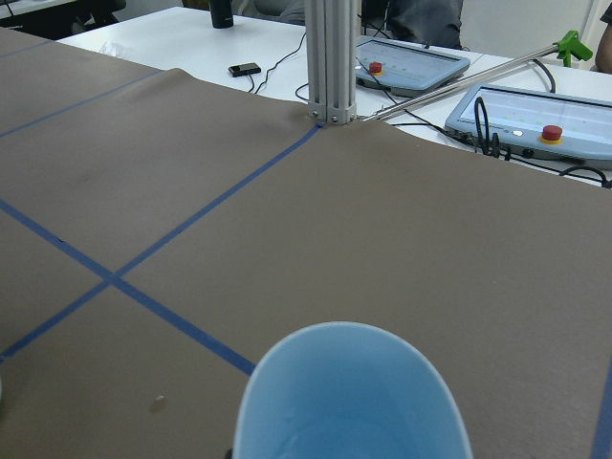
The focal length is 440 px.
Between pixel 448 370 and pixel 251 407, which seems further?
pixel 448 370

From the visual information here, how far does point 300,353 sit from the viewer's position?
0.552 feet

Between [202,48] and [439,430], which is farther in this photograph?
[202,48]

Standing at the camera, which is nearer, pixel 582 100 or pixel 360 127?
pixel 360 127

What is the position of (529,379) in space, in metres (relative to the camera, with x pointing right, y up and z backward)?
(0.158, -0.108, -0.313)

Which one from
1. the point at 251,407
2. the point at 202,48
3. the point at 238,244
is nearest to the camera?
the point at 251,407

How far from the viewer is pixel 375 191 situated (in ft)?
1.650

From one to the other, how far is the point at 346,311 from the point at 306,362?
203mm

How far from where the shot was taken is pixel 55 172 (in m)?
0.579

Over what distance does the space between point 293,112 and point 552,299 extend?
0.450 metres

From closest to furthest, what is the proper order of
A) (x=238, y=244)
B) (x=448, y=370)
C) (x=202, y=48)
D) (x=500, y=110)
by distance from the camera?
1. (x=448, y=370)
2. (x=238, y=244)
3. (x=500, y=110)
4. (x=202, y=48)

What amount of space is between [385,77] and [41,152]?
0.683 m

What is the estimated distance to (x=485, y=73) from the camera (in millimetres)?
969

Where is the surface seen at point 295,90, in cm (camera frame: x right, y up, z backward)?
(-2.6, 31.6, -101.2)

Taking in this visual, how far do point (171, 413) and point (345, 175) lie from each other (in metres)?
0.329

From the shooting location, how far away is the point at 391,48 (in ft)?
3.673

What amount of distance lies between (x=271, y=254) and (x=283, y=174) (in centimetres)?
14.5

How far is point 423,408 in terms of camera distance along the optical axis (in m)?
0.163

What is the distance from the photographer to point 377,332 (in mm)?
167

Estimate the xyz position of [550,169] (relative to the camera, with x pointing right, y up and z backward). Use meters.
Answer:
(0.376, 0.090, -0.678)

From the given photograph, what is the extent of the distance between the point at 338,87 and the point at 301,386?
49.9 cm

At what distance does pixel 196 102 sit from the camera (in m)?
0.734

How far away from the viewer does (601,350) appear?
0.327 metres
